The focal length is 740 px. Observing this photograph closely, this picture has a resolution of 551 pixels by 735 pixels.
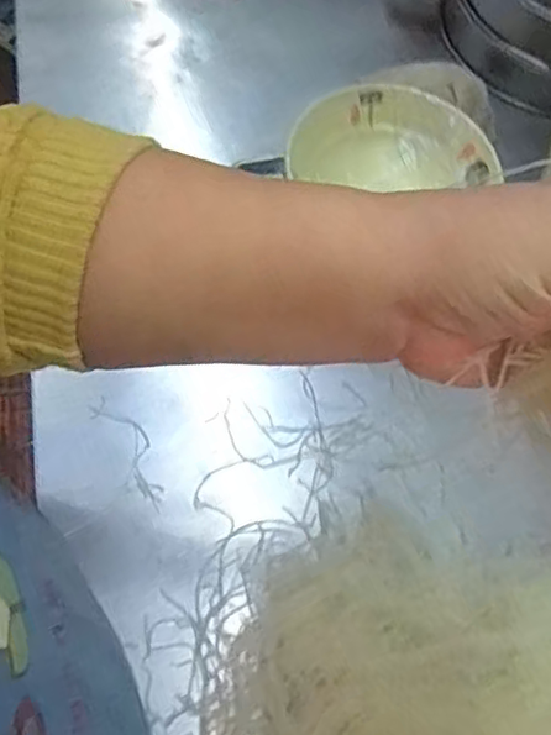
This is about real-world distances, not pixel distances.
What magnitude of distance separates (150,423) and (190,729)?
207mm

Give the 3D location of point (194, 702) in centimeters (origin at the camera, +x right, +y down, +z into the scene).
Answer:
(-5.8, 21.7, 54.5)

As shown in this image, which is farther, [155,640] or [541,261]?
[155,640]

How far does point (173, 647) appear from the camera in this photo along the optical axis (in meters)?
0.556

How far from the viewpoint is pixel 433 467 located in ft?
2.064

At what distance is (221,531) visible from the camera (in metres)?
0.590

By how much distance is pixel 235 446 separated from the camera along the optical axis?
61.5cm

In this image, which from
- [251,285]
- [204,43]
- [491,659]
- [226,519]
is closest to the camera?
[251,285]

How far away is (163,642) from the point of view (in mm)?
557

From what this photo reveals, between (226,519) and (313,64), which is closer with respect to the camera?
(226,519)

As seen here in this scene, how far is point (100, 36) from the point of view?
2.545 ft

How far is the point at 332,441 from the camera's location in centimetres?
62.5

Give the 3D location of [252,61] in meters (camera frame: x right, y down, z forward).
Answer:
(-0.026, -0.345, 0.782)

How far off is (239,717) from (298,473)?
168 mm

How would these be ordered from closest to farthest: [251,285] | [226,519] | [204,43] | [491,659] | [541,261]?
[541,261], [251,285], [491,659], [226,519], [204,43]

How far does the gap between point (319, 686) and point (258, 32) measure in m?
0.631

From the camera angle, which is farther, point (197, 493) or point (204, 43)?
point (204, 43)

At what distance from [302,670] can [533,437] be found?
283mm

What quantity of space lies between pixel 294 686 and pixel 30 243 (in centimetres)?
36.6

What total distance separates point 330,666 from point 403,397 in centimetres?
22.1

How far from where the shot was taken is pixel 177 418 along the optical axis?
24.09 inches

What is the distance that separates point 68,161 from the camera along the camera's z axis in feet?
0.864

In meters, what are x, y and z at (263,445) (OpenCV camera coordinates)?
(-0.012, 0.056, 0.617)
